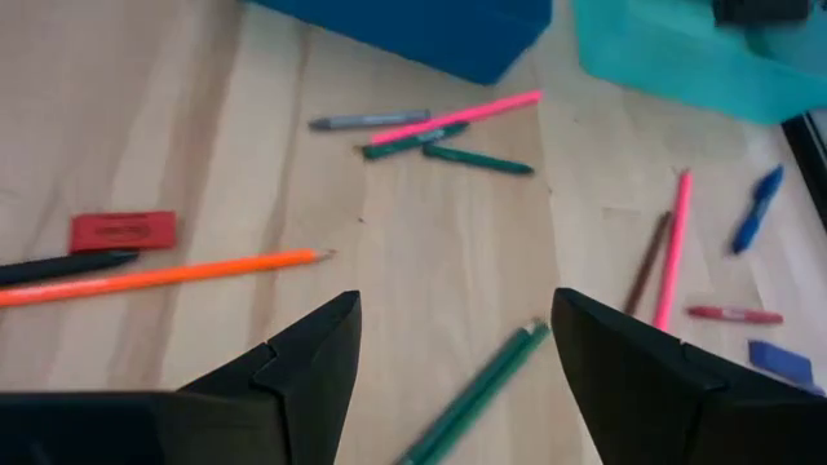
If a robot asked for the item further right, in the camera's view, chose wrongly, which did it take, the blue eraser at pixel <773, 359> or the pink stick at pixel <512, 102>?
the pink stick
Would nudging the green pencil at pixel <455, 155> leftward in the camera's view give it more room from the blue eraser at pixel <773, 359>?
yes
